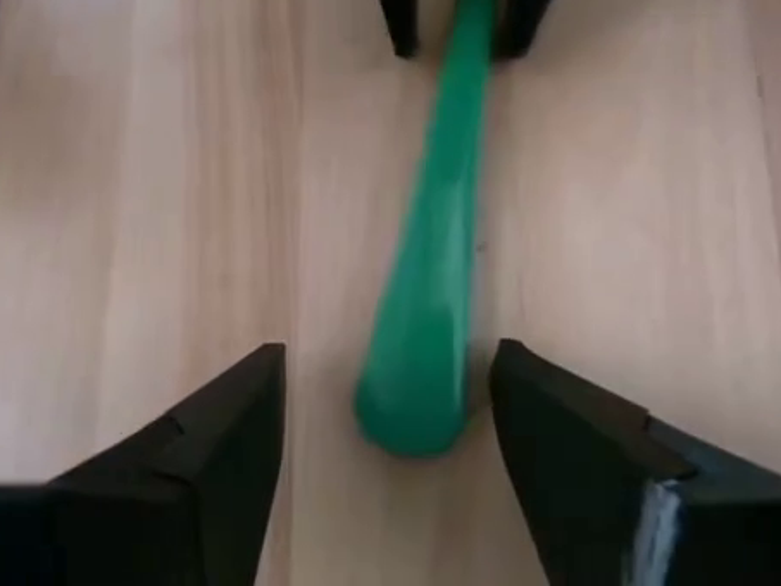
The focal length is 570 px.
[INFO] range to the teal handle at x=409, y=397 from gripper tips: 0.2 inches.
